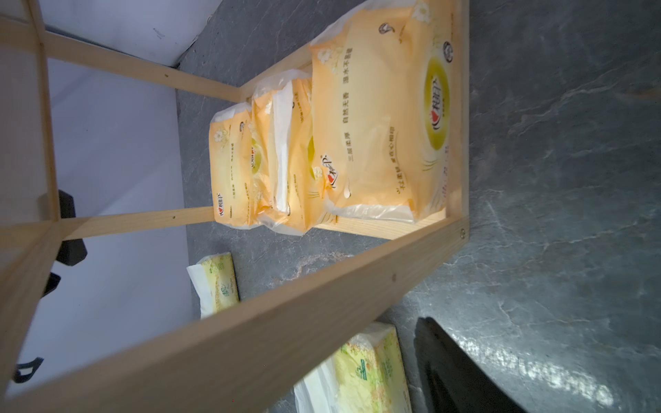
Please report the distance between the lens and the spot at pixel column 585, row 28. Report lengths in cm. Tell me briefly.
12.5 cm from the camera.

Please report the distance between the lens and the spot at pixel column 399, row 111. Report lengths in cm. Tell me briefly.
11.7 cm from the camera.

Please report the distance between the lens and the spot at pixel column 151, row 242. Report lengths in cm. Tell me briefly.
60.9 cm from the camera.

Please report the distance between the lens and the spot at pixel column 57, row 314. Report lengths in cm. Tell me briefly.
49.7 cm from the camera.

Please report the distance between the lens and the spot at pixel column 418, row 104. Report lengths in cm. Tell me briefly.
11.7 cm from the camera.

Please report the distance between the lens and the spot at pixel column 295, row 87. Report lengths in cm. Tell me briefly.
18.3 cm from the camera.

